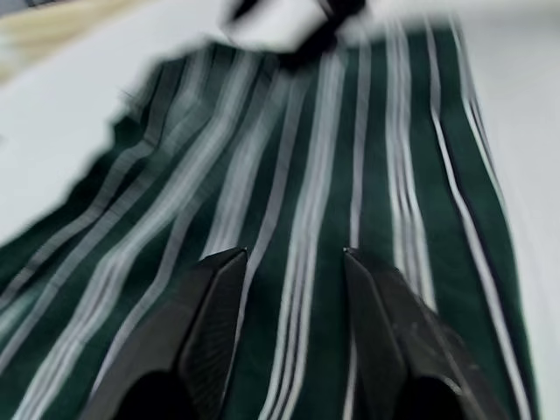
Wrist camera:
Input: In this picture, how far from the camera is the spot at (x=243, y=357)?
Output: 3.5 in from the camera.
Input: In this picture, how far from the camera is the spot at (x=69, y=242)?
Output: 5.5 in from the camera.
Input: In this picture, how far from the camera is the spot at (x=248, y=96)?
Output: 7.3 in from the camera.
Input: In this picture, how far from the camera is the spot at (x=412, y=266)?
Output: 3.7 in from the camera.
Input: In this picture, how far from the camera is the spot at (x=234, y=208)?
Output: 5.2 in from the camera.
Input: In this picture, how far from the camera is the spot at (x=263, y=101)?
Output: 7.1 in from the camera.
